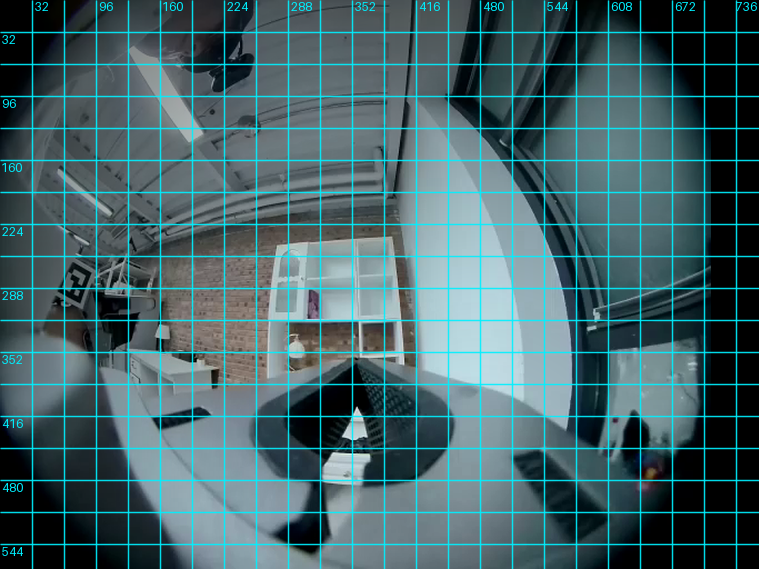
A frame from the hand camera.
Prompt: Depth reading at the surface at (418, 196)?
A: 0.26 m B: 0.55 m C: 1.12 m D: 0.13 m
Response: C

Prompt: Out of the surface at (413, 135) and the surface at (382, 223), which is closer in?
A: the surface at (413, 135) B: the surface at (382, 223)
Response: A

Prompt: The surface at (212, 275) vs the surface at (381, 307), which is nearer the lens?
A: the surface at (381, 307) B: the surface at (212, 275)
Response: A

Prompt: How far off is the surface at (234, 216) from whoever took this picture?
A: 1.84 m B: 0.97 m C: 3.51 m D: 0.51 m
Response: A

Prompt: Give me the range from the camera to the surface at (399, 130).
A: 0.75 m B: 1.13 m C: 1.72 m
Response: B

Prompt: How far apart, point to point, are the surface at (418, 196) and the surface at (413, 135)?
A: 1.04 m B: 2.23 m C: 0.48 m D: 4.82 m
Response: C

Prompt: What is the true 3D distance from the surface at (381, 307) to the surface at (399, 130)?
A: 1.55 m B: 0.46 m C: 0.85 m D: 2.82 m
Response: A

